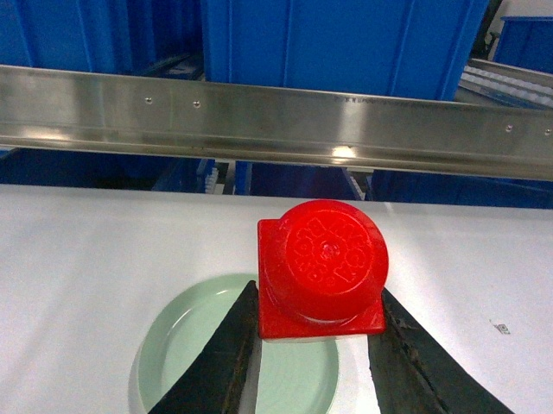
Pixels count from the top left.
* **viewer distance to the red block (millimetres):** 74
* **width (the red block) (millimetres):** 31
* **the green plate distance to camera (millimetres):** 329
